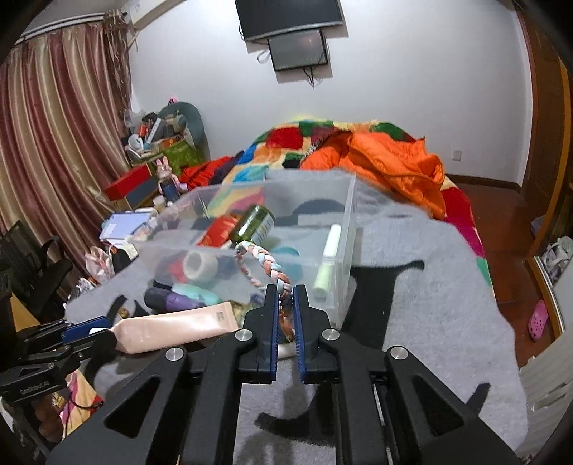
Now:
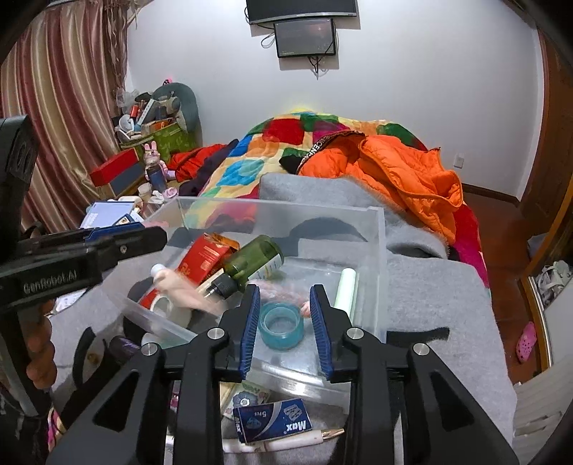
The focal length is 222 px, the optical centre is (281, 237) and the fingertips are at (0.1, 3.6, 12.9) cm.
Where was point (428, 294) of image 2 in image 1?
[404, 240]
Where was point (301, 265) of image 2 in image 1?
[299, 230]
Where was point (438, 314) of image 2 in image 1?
[413, 253]
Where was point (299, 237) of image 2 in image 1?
[298, 214]
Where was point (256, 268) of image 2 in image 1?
[254, 230]
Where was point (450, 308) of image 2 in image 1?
[425, 249]
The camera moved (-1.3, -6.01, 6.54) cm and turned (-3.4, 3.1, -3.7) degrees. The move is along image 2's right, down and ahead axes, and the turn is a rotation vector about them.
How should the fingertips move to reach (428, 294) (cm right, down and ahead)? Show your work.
Same point in image 1: (404, 240)
Lens distortion: too large to triangulate
Depth by eye ≈ 18.6 cm
Right of the camera ≈ 15.1 cm
Down from the camera ≈ 5.9 cm
Offset = (right, down, depth) − fingertips = (15.1, 5.9, 18.6) − (0.1, 3.6, 12.9) = (15.0, 2.3, 5.7) cm
Between the fingers? no
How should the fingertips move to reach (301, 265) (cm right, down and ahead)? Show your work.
Same point in image 1: (299, 230)
Lens distortion: small
Without the rotation = (299, 230) rotated by (3.4, -3.1, 3.7) degrees = (288, 218)
Parallax in y = 218 − 265 = -47 px
Pixels from centre = 218 − 237 = -19 px
Depth = (focal length × move down − pixels from centre × move ahead) / parallax = (222 × (-6.01) − (-19) × 6.54) / (-47) = (-1334.22 − (-124.26)) / (-47) = -1209.96 / (-47) = 25.7 cm
Right of the camera = (x − centre x) × depth / focal length = (301 − 281) × 25.7 / 222 = 2.3 cm
Down from the camera = (y − centre y) × depth / focal length = (265 − 237) × 25.7 / 222 = 3.2 cm
Offset = (right, down, depth) − fingertips = (2.3, 3.2, 25.7) − (0.1, 3.6, 12.9) = (2.2, -0.4, 12.8) cm
Between the fingers? no
